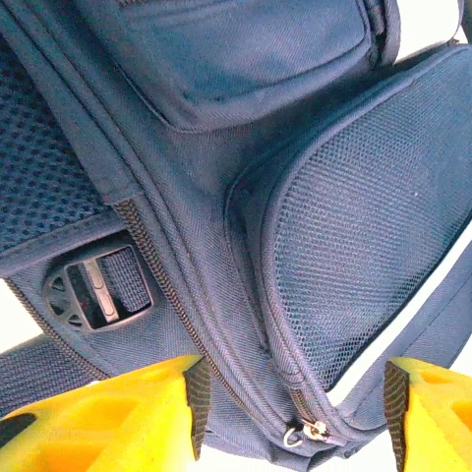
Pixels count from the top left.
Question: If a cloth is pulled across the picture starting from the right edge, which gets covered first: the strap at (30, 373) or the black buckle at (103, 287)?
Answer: the black buckle

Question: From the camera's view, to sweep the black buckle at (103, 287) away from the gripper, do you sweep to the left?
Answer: yes

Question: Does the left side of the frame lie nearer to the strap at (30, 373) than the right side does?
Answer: yes

